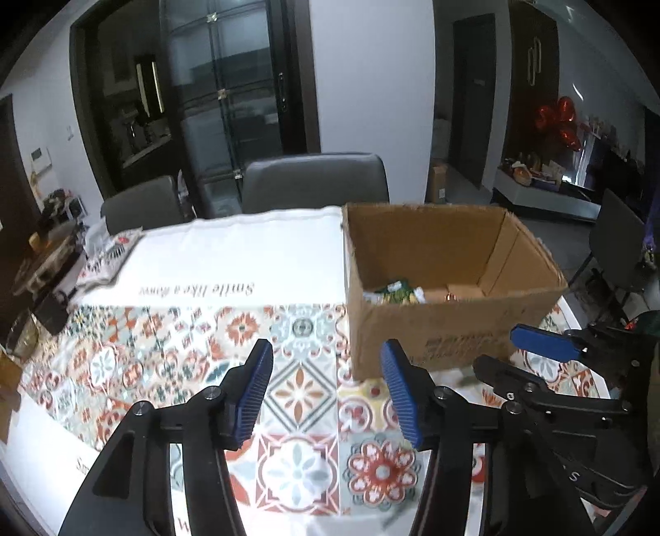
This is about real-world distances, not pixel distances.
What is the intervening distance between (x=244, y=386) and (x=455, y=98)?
3.65 meters

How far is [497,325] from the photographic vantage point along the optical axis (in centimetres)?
20.5

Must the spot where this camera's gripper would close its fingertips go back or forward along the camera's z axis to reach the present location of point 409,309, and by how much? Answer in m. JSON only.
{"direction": "forward", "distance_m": 0.050}

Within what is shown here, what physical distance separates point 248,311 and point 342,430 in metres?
0.23

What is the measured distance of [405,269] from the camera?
1.138ft

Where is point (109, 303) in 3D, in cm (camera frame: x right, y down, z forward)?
(-48.0, 5.1, 40.7)

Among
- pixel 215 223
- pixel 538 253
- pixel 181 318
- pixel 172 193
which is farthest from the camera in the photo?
pixel 172 193

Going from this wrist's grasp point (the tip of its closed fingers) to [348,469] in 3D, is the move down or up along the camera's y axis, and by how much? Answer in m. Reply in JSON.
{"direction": "down", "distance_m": 0.164}

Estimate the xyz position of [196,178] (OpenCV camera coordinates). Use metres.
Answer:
(-0.815, -0.641, 1.350)

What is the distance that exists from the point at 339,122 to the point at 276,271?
1002 millimetres

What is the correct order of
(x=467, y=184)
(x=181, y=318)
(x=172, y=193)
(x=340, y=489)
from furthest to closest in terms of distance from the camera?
1. (x=467, y=184)
2. (x=172, y=193)
3. (x=181, y=318)
4. (x=340, y=489)

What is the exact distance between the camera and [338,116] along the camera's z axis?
41.28 inches

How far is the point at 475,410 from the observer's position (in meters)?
0.06

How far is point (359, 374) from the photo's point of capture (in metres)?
0.27

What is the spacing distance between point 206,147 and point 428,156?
50.12 inches

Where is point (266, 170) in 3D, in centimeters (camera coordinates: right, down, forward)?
(-15.3, -28.0, 59.1)

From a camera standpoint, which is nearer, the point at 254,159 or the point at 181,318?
the point at 181,318

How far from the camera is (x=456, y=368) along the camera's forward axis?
281mm

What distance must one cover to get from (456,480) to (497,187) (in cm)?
264.5

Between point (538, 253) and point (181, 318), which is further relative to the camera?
point (181, 318)

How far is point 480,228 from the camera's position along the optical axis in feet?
0.96

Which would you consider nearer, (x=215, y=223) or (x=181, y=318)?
(x=181, y=318)

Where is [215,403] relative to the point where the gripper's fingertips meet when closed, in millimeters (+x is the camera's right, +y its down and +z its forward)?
(-36, 5, -60)

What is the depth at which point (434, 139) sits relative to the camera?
2825mm

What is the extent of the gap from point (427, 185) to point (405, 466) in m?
1.49

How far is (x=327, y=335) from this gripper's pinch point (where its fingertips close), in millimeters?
213

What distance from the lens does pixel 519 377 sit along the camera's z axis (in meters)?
0.10
